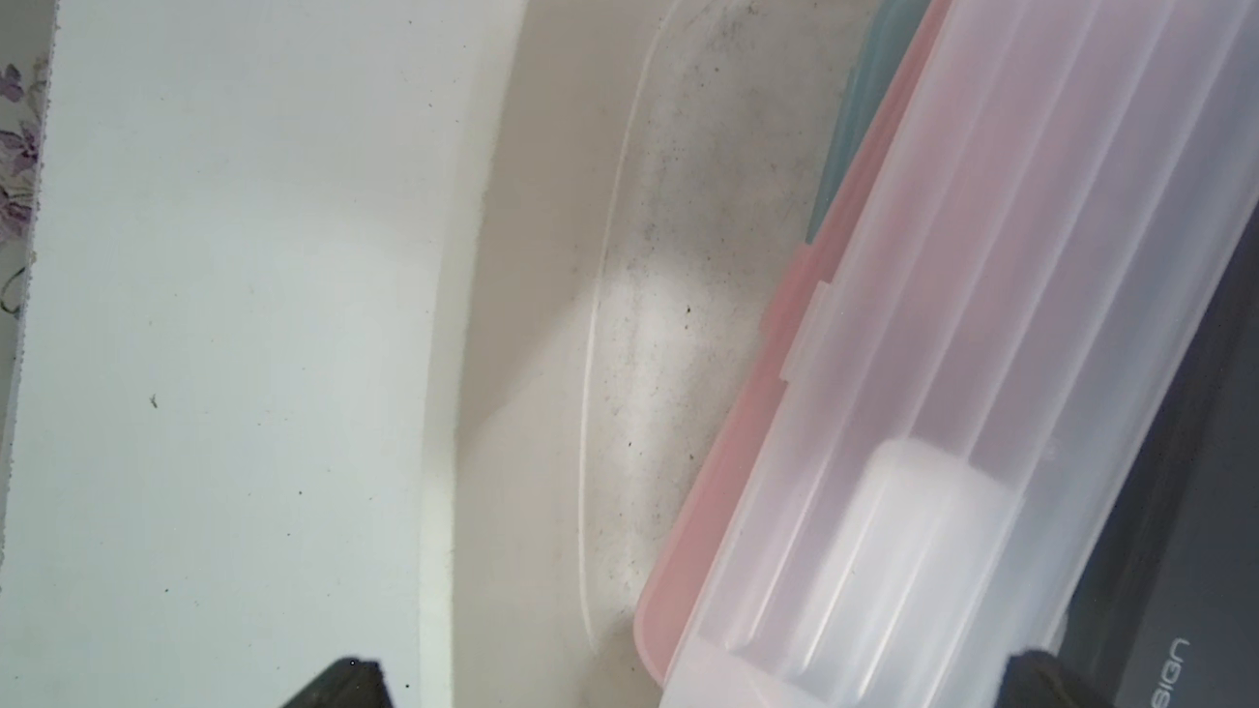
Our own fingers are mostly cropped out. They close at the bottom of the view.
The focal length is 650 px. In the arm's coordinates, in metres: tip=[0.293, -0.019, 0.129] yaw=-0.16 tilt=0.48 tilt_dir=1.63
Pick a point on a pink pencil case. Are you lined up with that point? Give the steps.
Pink pencil case: at (670, 593)
Going straight down, the gripper lands at: (726, 545)
Error right in the picture ≈ -0.016 m
Error up in the picture ≈ -0.016 m
Picture right, in the arm's axes = (cos(yaw), sin(yaw)) = (cos(-0.16), sin(-0.16)) = (0.987, -0.159)
Picture up, in the arm's axes = (-sin(yaw), cos(yaw)) = (0.159, 0.987)
Move = error right × picture right + error up × picture up = -0.016 × (0.987, -0.159) + (-0.016) × (0.159, 0.987) = (-0.018, -0.013) m
Target = tip + move = (0.293, -0.019) + (-0.018, -0.013) = (0.275, -0.032) m
Distance to move = √((-0.018)² + (-0.013)²) = 0.022 m
Lined up (within 0.02 m)? 0.022 ≥ 0.02, so no
